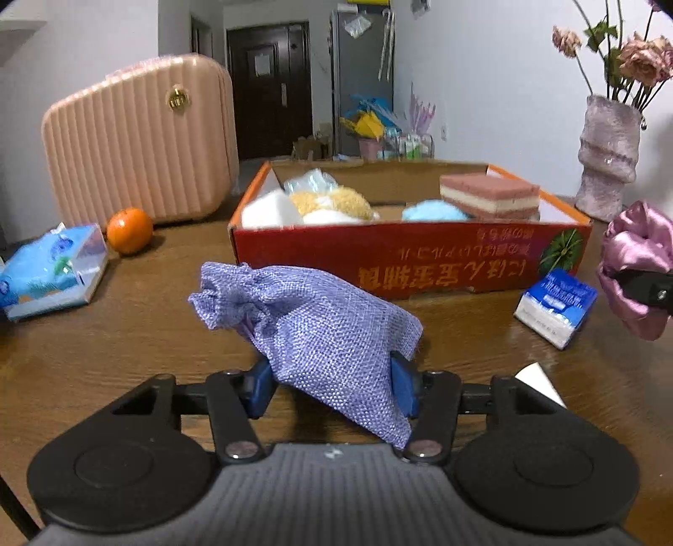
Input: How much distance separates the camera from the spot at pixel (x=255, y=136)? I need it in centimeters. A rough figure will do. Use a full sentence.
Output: Measured from the camera, the spot at pixel (x=255, y=136) is 422 cm away.
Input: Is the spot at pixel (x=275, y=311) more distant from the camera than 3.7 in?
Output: yes
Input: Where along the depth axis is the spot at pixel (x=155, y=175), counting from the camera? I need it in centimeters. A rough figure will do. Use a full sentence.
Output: The distance between the lens and the spot at pixel (x=155, y=175) is 36 cm.
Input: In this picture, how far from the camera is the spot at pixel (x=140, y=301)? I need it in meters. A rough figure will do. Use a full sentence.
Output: In this image, the depth of the spot at pixel (x=140, y=301) is roughly 0.26 m.
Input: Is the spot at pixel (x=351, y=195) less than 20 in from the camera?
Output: yes
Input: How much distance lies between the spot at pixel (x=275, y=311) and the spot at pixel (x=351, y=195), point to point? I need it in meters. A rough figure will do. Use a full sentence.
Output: The 3D distance between the spot at pixel (x=275, y=311) and the spot at pixel (x=351, y=195) comes to 0.21 m.
